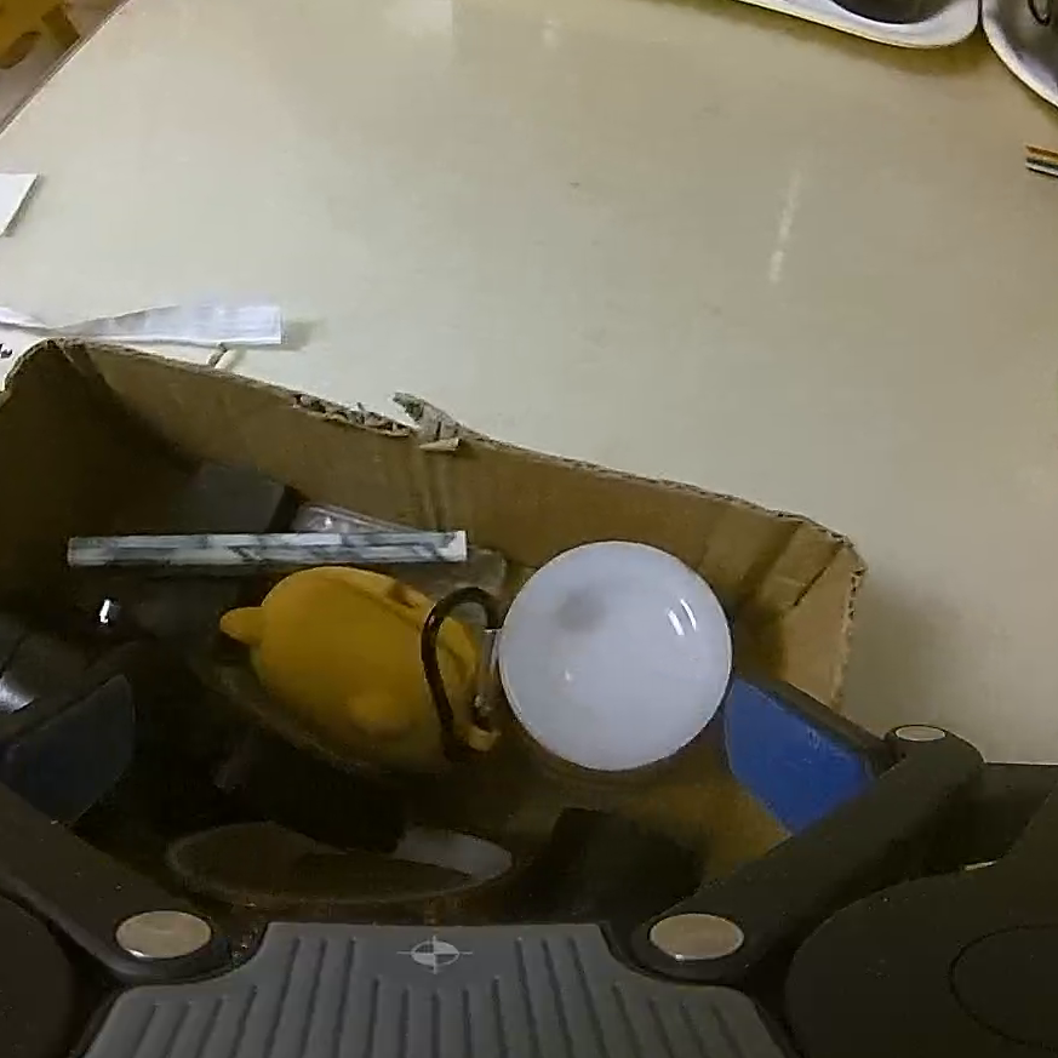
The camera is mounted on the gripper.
If image x increased to the left instead, would the x of the white bulb minus the x of the yellow toy be negative or positive?
=> Negative.
Slicing the image top to bottom at a point between the yellow toy and the white bulb, would the white bulb be in the left or right half?
=> Right.
